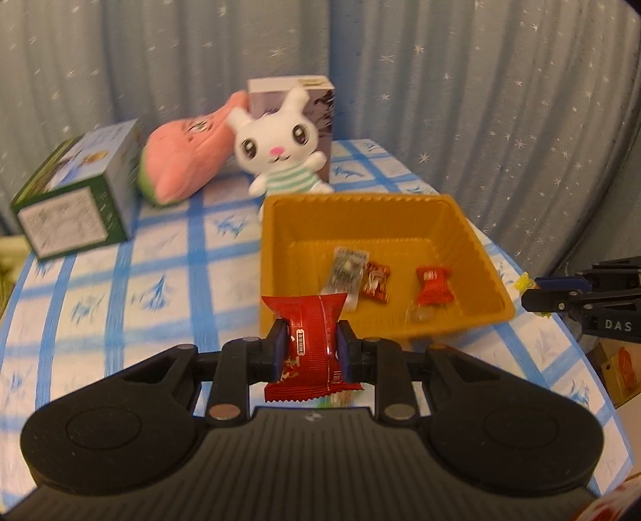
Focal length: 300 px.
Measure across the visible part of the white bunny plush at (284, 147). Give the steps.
Physical size ≈ 12.3 cm
Edge pixels: (237, 161), (318, 138)
Size in the image = √((318 − 237)² + (161 − 138)²) = 84 px
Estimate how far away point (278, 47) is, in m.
0.502
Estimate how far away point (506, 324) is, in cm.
33.1
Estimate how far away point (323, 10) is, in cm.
47.4
